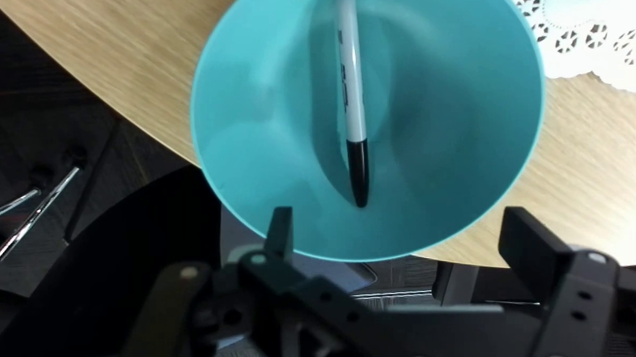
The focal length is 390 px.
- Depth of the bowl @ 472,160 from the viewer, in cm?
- Roughly 20.5 centimeters from the viewpoint.
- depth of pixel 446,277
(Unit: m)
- Depth: 0.601 meters.
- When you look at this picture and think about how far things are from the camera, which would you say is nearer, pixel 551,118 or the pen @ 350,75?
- The pen @ 350,75 is closer.
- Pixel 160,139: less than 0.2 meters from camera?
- No.
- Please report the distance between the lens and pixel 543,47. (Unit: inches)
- Approximately 8.7 inches.
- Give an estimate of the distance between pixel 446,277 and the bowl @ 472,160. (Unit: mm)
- That's roughly 444 millimeters.
